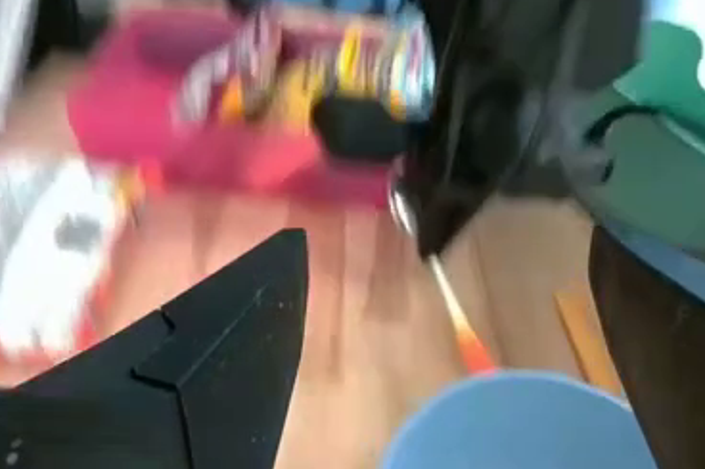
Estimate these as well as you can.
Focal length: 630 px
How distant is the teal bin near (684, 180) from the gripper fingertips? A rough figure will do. Approximately 37 cm
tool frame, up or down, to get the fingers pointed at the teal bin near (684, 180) Down
